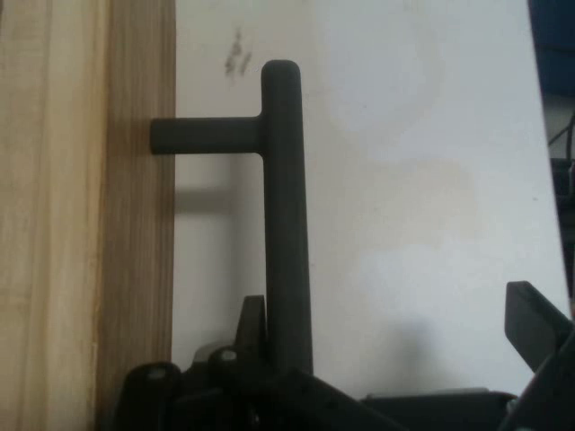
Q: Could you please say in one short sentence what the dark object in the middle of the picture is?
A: It is a black bar handle.
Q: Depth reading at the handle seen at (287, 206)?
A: Roughly 15.9 cm
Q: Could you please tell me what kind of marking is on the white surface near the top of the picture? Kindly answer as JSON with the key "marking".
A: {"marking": "dark smudges"}
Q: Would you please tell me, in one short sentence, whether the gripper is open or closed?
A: The gripper is open.
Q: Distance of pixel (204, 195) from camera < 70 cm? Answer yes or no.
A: Yes
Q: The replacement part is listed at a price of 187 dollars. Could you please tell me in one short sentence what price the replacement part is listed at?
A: The replacement part is listed at 187 dollars.
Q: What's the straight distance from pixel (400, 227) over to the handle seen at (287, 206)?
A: Roughly 11.8 cm
